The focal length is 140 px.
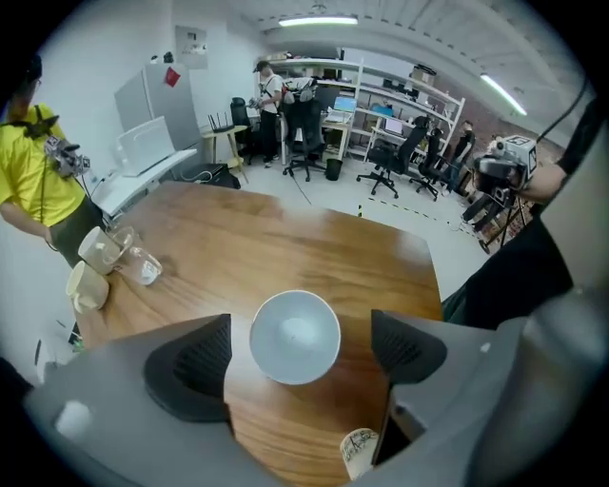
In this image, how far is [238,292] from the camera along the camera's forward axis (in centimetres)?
21.8

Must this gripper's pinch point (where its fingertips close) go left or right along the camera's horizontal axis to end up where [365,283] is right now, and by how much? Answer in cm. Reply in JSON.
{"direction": "right", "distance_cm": 10.6}

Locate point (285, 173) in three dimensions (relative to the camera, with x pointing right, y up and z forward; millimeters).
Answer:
(-245, 1020, 1991)

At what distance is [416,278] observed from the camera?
9.77 inches

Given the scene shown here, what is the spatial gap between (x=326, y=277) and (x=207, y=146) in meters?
2.07

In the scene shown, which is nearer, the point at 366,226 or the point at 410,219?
the point at 366,226

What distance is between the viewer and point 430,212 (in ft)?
5.46

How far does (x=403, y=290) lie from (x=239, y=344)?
29.5 centimetres

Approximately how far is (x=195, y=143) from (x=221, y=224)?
1.53 metres

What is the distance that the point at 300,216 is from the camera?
0.34 meters

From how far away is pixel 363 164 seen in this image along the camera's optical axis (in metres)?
2.43

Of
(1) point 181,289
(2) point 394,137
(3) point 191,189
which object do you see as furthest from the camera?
(2) point 394,137

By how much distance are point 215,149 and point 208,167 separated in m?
0.70

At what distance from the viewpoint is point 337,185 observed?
1.88 m

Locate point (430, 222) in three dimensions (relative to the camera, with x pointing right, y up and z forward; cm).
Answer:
(171.8, 27.1, 153.4)

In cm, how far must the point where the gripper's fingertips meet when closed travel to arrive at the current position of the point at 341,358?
13.3

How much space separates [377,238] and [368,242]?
0.03m

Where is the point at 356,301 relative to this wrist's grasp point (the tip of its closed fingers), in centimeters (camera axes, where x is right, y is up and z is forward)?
(8.1, -4.6, 10.9)

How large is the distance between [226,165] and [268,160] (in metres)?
1.22

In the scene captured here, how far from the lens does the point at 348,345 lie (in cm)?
17.7

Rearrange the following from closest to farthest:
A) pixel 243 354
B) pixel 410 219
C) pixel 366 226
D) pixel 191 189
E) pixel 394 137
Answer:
1. pixel 243 354
2. pixel 366 226
3. pixel 191 189
4. pixel 410 219
5. pixel 394 137

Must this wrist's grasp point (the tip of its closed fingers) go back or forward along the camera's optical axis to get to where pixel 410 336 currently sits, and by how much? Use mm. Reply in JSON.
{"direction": "back", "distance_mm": 59}

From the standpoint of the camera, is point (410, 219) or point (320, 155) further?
point (320, 155)

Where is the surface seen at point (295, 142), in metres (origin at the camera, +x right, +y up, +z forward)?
(-0.092, 1.312, 1.647)

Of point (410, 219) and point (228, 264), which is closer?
point (228, 264)

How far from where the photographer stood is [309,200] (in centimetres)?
163.9

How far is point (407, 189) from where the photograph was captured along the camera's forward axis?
6.503 feet
